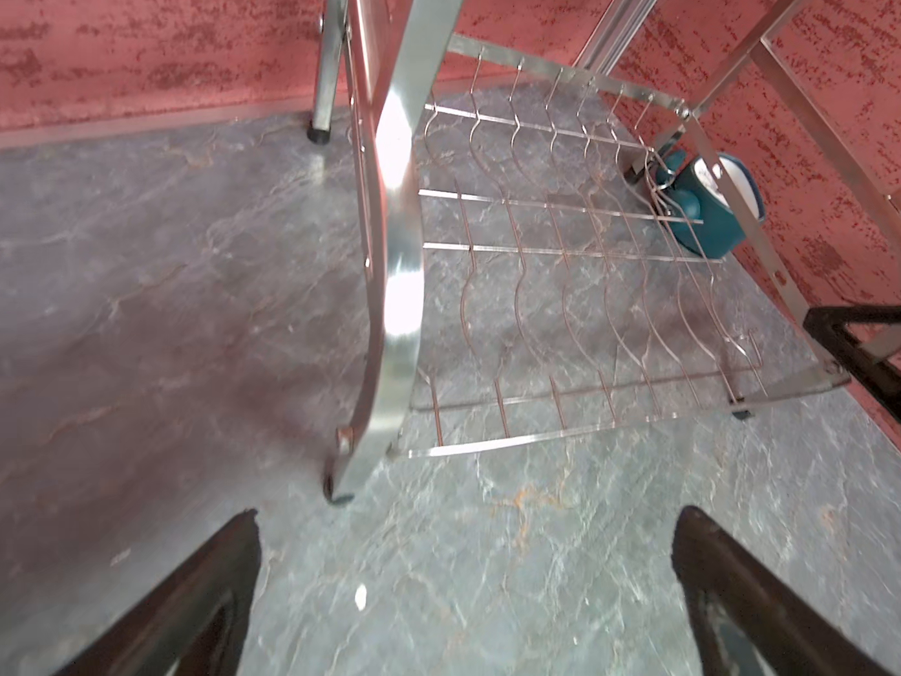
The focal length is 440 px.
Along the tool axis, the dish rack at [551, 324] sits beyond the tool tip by 8 inches.
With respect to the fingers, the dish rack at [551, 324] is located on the right.
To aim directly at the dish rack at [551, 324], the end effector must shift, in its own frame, down.
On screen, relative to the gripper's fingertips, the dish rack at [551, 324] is higher.
